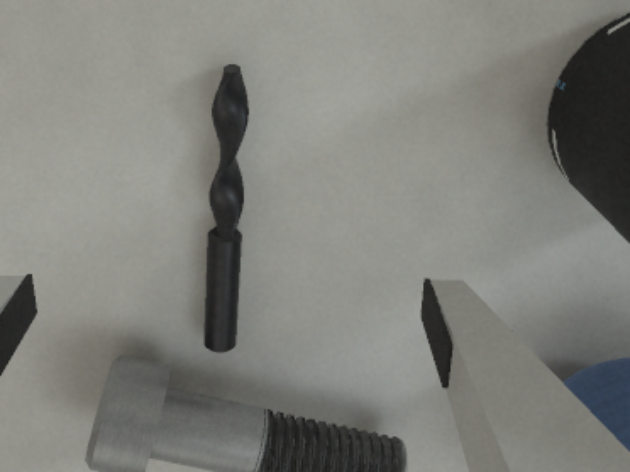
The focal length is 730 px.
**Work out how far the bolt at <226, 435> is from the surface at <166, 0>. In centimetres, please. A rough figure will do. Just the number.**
11

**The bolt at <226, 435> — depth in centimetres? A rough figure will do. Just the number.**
20

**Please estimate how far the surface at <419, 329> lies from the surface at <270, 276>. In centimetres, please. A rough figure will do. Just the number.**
5

